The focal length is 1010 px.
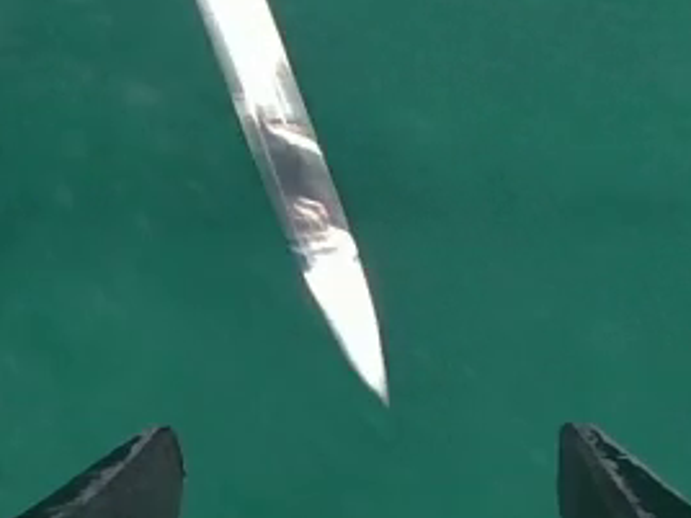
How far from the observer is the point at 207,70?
0.210 m

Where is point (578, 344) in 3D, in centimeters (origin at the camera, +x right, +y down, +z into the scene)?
(5.6, 2.1, 23.9)

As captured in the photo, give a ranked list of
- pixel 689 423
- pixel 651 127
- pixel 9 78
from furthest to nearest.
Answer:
pixel 689 423
pixel 651 127
pixel 9 78

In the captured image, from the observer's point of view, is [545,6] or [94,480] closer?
[94,480]

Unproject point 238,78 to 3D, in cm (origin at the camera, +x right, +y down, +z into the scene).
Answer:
(-2.2, -3.7, 21.1)

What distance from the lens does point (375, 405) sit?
0.775ft

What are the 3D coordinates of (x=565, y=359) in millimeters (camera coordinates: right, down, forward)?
(53, 24, 240)

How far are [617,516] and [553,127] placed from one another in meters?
0.132

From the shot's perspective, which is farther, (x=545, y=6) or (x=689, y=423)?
(x=689, y=423)

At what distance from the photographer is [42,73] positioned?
0.676ft

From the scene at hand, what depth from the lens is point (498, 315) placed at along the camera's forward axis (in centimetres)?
23.4

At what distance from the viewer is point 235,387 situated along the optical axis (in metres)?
0.230

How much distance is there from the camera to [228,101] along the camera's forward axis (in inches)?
8.36

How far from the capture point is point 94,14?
20.4cm

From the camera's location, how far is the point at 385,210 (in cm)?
22.4

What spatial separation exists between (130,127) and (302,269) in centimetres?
4.7

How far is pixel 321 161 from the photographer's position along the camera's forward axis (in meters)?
0.219

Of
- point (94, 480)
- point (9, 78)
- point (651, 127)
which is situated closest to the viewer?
point (94, 480)

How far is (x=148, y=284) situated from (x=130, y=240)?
0.010 m

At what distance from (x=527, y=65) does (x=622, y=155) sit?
0.031 metres

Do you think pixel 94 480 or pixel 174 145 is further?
pixel 174 145

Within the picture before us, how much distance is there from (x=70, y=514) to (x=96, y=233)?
0.375 ft

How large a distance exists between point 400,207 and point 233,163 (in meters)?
0.038
